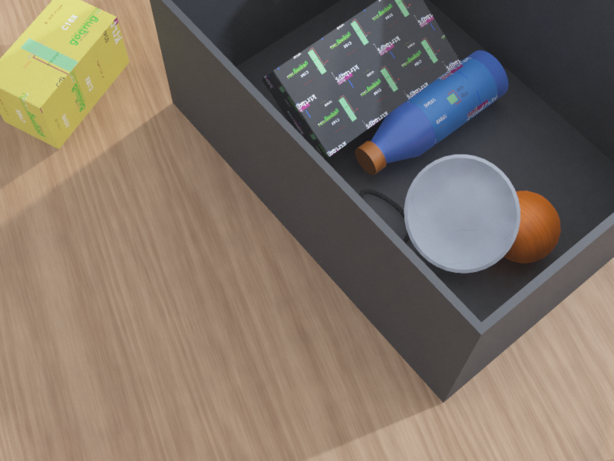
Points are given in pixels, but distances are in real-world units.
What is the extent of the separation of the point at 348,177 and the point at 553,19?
9.42 inches

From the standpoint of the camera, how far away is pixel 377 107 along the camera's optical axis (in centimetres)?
79.5

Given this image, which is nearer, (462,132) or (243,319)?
(243,319)

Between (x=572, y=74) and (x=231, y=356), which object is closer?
(x=231, y=356)

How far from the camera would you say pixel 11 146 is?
0.839 metres

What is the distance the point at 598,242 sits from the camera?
632 millimetres

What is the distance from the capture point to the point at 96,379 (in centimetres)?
73.3

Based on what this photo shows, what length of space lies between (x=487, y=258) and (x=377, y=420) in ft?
0.555

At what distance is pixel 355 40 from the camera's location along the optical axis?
0.790 metres

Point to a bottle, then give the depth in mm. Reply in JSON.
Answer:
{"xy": [435, 111], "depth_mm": 799}

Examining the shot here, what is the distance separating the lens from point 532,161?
83.3 cm

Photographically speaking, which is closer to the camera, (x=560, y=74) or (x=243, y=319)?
(x=243, y=319)

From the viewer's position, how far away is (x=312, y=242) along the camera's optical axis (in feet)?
2.490

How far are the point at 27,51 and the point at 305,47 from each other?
279mm

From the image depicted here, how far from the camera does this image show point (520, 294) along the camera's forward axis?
58.9 centimetres

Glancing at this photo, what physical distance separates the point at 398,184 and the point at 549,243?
0.157 metres

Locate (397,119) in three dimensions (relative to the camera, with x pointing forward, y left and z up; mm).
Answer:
(796, -85, 104)

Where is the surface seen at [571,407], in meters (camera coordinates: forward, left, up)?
(0.726, -0.226, -0.151)
